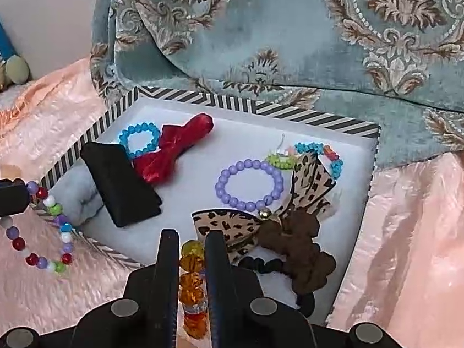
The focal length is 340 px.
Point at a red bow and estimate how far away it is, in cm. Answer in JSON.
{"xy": [154, 168], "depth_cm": 36.4}
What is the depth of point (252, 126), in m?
0.400
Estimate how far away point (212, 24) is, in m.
0.449
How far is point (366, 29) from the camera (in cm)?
33.4
